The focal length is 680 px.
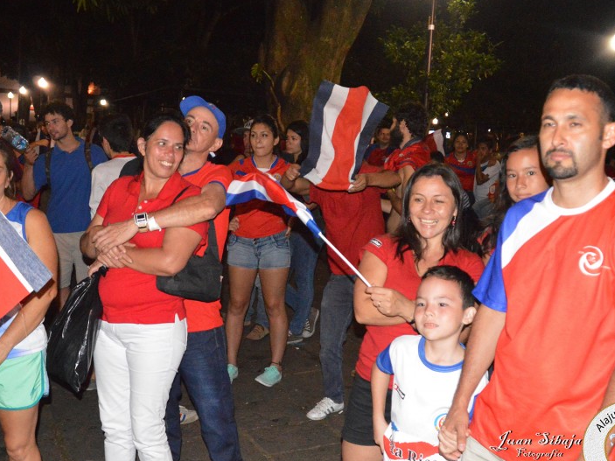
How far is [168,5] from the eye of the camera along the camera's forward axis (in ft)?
86.2

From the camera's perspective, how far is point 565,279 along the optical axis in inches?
92.7

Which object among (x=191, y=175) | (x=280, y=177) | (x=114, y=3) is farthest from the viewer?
(x=114, y=3)

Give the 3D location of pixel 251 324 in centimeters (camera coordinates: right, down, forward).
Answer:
(-65, 109, 787)

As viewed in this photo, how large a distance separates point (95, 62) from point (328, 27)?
22.0 m

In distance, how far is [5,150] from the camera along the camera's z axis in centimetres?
350

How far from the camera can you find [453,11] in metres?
14.9

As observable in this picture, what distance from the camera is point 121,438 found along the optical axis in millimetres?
3566

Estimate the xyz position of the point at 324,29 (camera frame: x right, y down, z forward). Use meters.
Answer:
(0.28, -3.19, 10.97)

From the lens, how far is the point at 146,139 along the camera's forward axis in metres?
3.62

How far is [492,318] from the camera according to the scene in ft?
8.50

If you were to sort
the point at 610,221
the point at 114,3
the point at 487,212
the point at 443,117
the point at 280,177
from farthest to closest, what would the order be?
the point at 443,117
the point at 114,3
the point at 487,212
the point at 280,177
the point at 610,221

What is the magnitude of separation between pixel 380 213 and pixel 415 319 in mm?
3019

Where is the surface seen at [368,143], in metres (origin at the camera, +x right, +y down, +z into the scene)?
(0.48, -0.69, 5.44)

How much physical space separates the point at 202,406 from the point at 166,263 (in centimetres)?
94

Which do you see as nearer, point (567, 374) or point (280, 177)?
point (567, 374)

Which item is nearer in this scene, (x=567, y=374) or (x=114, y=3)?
(x=567, y=374)

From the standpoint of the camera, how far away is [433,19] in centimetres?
1310

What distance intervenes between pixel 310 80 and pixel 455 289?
8.26 metres

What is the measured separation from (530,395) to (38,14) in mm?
30829

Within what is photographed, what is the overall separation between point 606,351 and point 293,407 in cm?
371

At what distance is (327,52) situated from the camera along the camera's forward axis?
1091 centimetres
